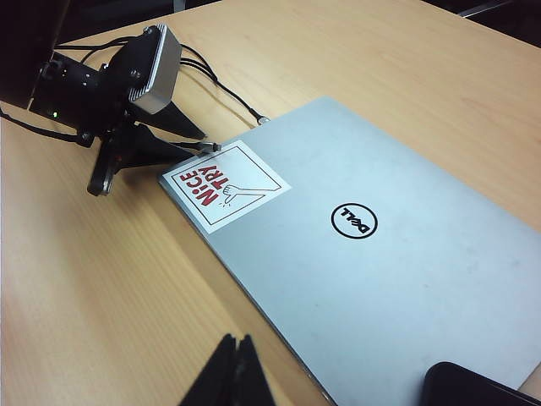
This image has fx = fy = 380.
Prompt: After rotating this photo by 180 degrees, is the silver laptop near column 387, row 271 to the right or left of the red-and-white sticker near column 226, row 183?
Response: left

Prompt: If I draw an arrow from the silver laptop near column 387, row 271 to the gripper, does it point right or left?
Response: left

